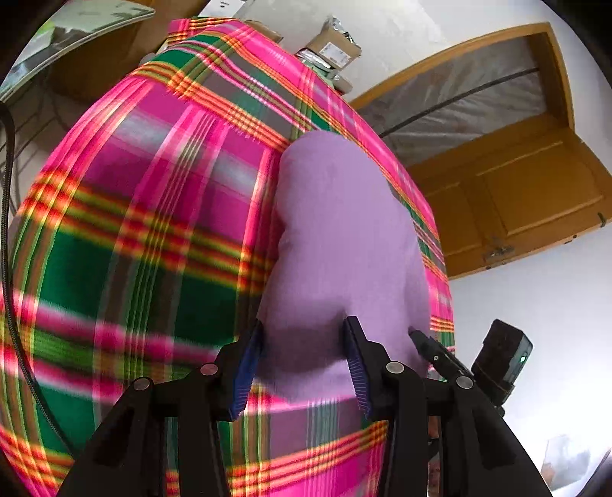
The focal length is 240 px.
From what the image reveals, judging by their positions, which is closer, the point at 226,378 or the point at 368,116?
the point at 226,378

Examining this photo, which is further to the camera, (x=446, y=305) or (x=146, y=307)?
(x=446, y=305)

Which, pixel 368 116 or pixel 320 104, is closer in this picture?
pixel 320 104

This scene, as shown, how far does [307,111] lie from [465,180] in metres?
1.351

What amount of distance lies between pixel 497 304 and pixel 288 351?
1258 millimetres

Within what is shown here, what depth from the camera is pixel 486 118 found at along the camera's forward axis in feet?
3.398

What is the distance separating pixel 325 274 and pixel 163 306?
9.7cm

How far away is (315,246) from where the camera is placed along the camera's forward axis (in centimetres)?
15.4

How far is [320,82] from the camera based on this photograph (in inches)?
13.62

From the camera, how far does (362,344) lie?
103 mm

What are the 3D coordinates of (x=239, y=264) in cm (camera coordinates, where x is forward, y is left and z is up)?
(14.9, 4.1, -0.3)

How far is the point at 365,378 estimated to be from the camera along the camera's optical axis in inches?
3.27

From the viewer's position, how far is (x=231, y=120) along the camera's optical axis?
173mm

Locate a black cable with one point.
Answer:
(4,231)

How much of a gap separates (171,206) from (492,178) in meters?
1.524

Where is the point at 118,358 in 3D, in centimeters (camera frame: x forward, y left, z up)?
(8.3, 9.0, -4.8)

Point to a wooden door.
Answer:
[516,191]

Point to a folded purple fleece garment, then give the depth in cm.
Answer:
[344, 237], 17.2 cm

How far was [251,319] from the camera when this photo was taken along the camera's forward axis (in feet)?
0.472

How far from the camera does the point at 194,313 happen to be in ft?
0.393
